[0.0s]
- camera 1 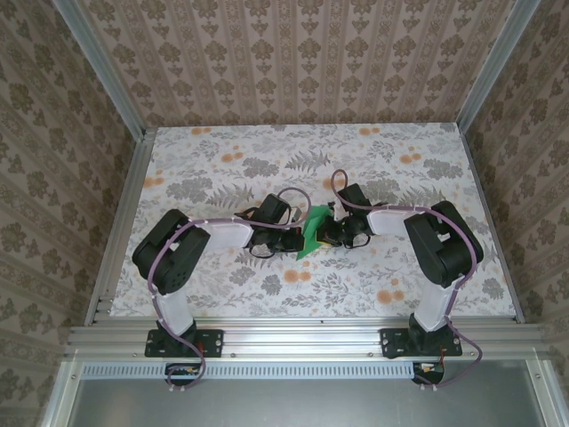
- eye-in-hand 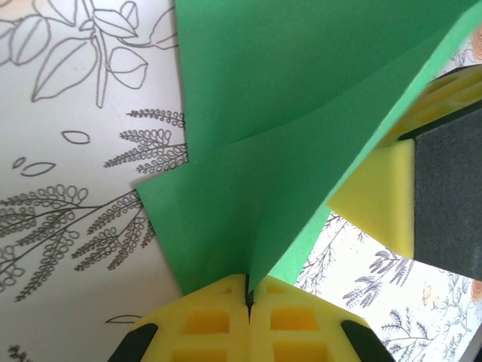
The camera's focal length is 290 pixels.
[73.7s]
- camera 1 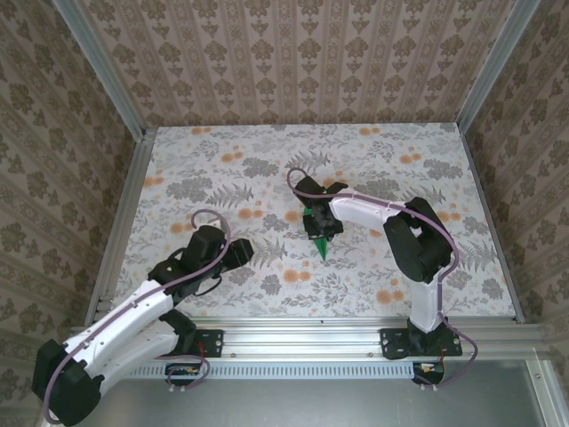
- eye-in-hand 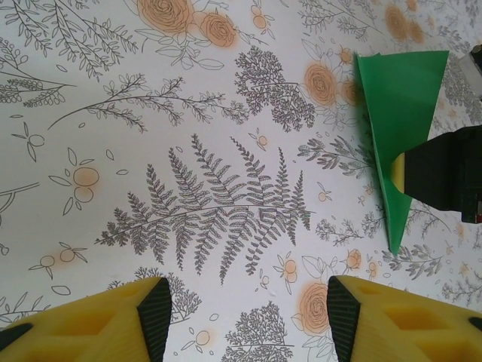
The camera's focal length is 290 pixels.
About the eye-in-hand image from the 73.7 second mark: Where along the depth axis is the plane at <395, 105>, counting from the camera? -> Looks like 28.5 cm.
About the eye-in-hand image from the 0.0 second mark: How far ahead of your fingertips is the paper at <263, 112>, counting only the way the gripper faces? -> The paper at <263, 112> is 2.0 cm ahead.
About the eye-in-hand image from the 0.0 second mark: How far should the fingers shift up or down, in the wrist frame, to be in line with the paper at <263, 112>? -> Just 5.2 cm up.
